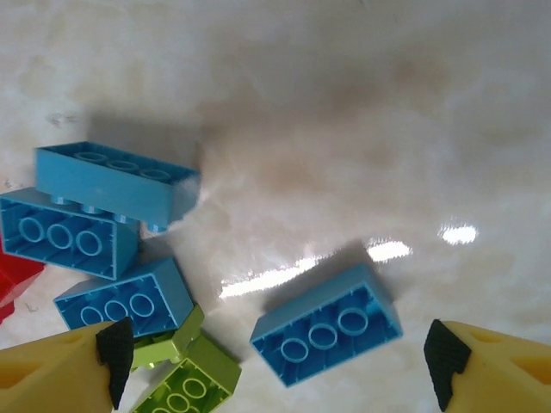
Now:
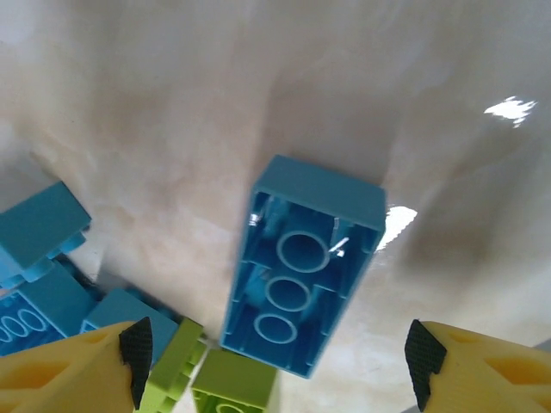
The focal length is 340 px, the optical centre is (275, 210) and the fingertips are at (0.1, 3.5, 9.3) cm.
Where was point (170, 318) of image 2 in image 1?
[190, 298]
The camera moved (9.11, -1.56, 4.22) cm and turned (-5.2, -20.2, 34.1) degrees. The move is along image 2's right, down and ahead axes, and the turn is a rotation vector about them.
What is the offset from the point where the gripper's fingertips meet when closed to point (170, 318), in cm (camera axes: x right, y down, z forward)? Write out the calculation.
Match in image 1: (190, 298)
Lens distortion: small
With the camera's turn undone = (190, 298) rotated by (5.2, 20.2, -34.1) degrees = (359, 264)
Shift in x = 359 − 170 = 189 px
Pixels from centre = 359 − 275 = 84 px
Depth = (focal length × move right − pixels from centre × move ahead) ÷ shift = (340 × 9.11 − 84 × 4.22) ÷ 189 = (3097.4 − 354.48) ÷ 189 = 2742.92 ÷ 189 = 14.5 cm
Right of the camera = (x − centre x) × depth ÷ focal length = (170 − 275) × 14.5 ÷ 340 = -4.5 cm
Down from the camera = (y − centre y) × depth ÷ focal length = (318 − 210) × 14.5 ÷ 340 = 4.6 cm
From the fingertips = (right, down, depth) − fingertips = (-4.5, 4.6, 14.5) − (0.1, 3.5, 9.3) = (-4.6, 1.1, 5.2) cm
If I closed now, would that point be between the fingertips? no
